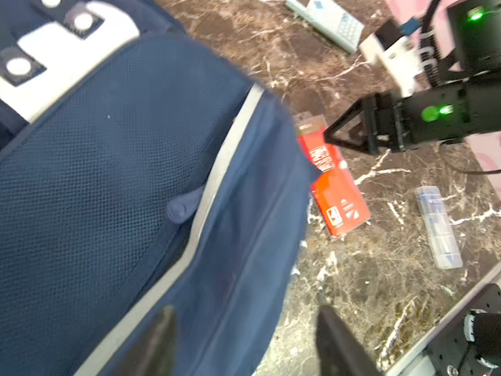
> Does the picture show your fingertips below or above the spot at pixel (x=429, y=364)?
above
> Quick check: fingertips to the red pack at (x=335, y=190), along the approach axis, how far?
roughly 29.0 centimetres
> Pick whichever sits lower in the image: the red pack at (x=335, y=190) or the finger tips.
the finger tips
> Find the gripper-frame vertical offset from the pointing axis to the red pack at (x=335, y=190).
down by 13.6 centimetres
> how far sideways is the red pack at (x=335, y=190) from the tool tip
right by 13.5 centimetres
